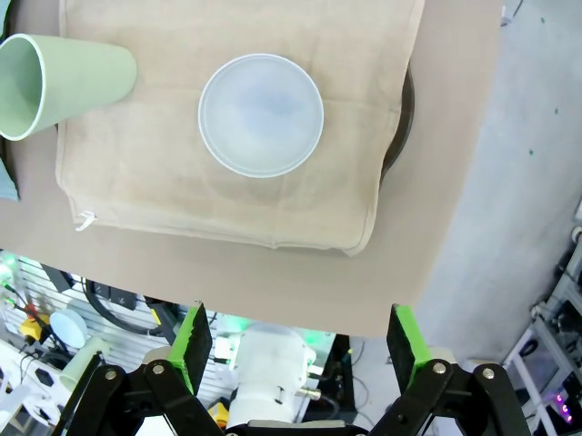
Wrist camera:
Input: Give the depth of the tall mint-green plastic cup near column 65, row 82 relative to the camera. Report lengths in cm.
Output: 19.5 cm
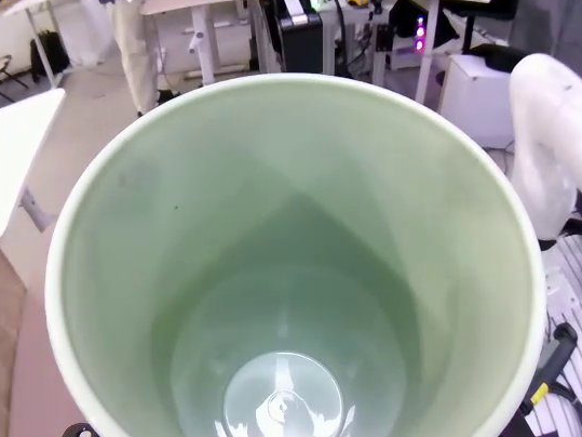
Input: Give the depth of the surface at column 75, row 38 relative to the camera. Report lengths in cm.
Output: 285.5 cm
